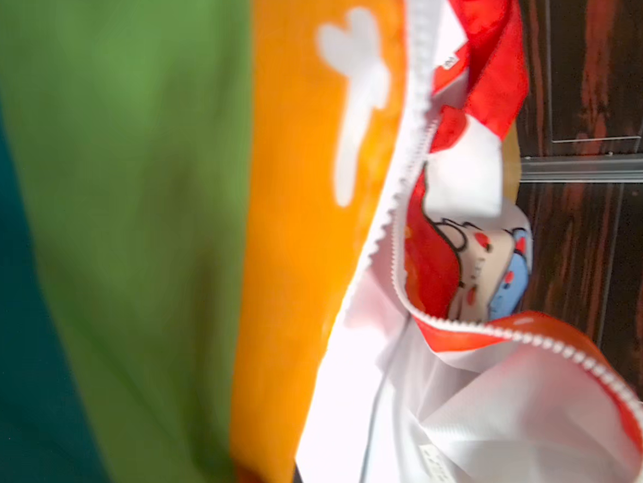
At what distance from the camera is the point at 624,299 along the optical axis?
0.662 meters

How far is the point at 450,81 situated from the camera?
0.934ft

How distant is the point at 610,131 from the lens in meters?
0.676

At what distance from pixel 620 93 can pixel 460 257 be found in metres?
0.473

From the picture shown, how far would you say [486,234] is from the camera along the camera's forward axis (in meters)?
0.304

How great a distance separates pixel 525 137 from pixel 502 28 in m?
0.509

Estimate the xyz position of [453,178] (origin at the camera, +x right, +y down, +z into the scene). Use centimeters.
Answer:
(9.1, -4.1, 28.5)

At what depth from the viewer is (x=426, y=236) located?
297mm

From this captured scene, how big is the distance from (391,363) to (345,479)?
83 millimetres

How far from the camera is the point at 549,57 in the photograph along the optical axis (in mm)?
574

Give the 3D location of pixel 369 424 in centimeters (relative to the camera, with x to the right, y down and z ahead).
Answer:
(3.4, 12.6, 27.1)

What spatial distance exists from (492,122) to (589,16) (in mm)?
344

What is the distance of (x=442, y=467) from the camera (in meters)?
0.253

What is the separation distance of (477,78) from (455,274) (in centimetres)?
13.1

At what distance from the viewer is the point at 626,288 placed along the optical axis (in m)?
0.667

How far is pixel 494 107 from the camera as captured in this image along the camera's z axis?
28.2cm

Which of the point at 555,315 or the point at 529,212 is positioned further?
the point at 529,212

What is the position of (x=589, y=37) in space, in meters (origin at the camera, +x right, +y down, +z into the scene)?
(0.327, -0.236, 0.535)

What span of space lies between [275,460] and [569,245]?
785 millimetres
